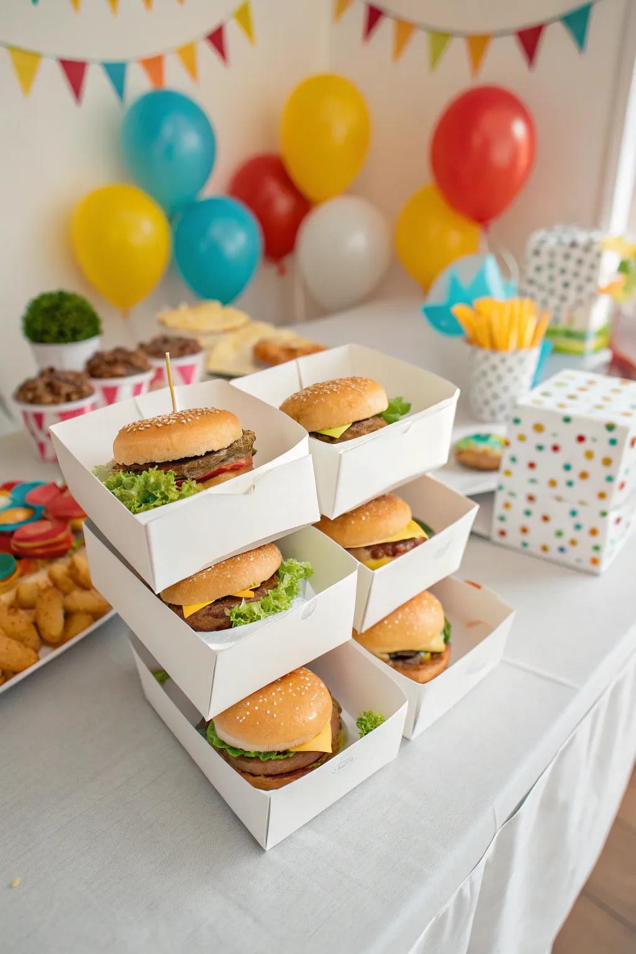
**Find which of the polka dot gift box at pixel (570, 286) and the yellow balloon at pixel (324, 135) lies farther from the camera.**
the yellow balloon

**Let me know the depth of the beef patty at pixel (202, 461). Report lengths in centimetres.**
about 77 centimetres

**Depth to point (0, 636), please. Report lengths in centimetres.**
about 89 centimetres

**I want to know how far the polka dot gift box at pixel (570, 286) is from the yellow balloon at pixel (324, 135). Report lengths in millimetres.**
about 607 millimetres

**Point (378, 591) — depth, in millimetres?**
about 825 millimetres

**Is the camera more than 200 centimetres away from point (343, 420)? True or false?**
false

